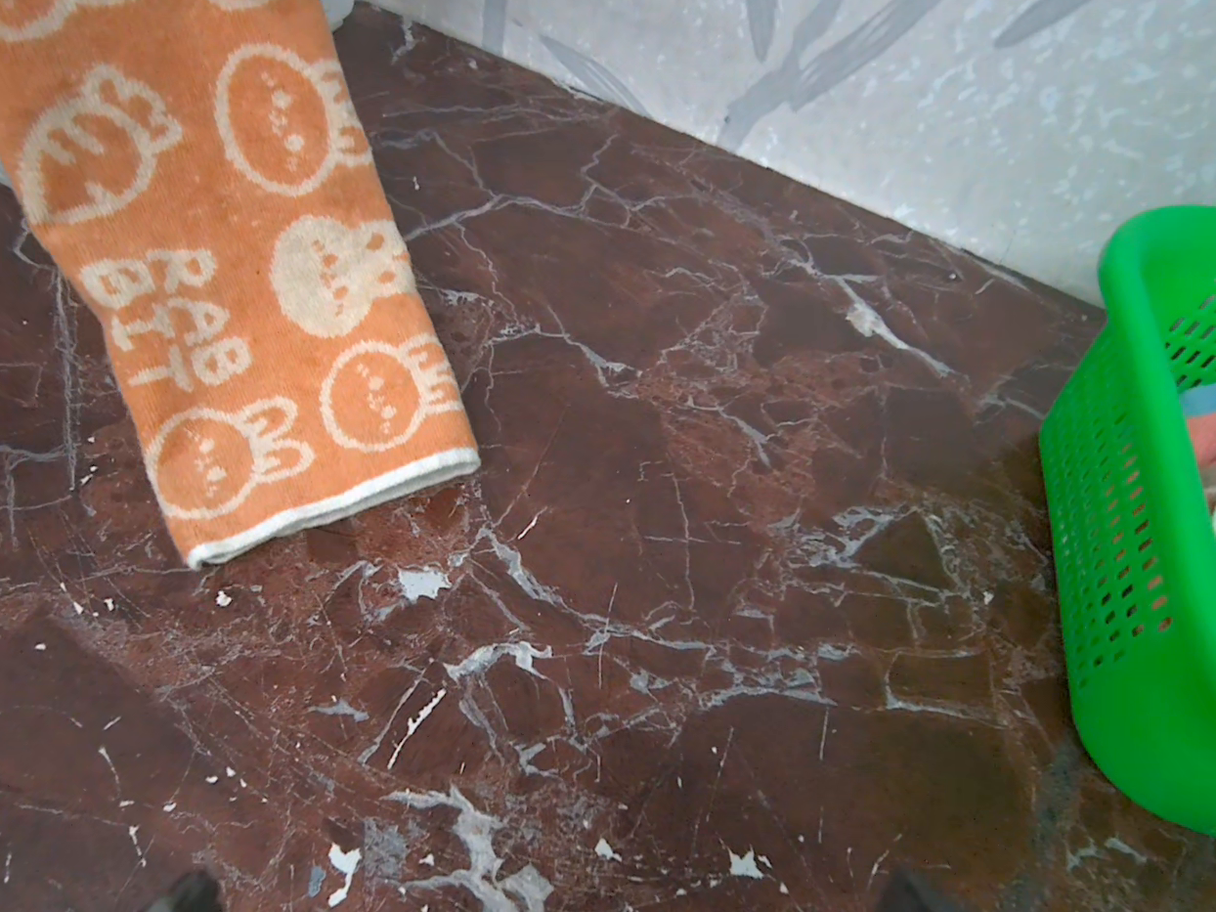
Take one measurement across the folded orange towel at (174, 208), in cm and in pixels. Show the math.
True size: about 12.5 cm
Opposite edges: (51, 253), (366, 139)
Apparent size = sqrt((366 - 51)^2 + (253 - 139)^2) = 335 px
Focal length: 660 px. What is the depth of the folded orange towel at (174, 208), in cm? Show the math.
Distance = focal length * true size / apparent size = 660 * 12.5 / 335 = 24.6 cm
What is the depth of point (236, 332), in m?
0.272
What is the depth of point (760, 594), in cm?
28.9
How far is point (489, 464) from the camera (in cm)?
31.0
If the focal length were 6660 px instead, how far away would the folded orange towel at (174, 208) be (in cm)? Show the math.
Distance = focal length * true size / apparent size = 6660 * 12.5 / 335 = 248.5 cm
